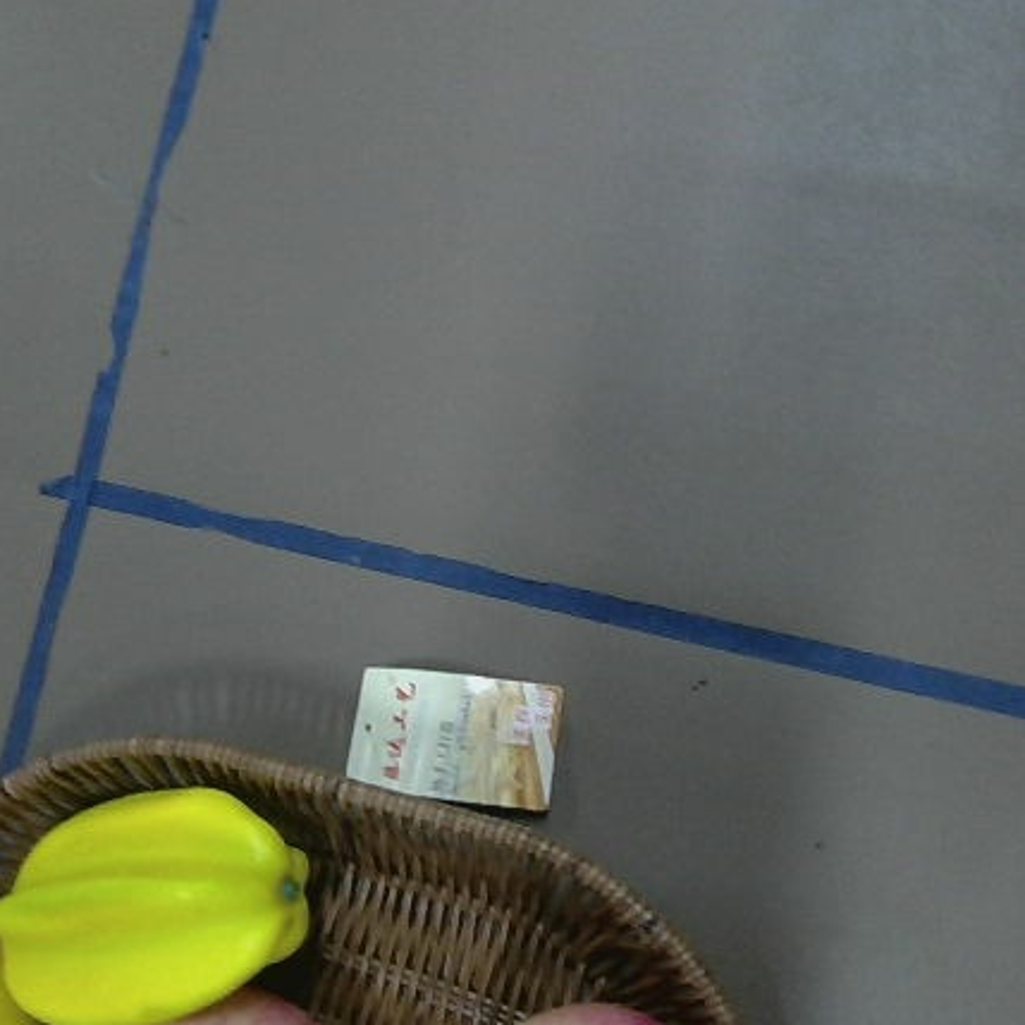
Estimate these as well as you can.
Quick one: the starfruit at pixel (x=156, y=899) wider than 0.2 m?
Nope.
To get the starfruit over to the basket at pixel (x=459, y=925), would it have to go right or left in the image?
Right.
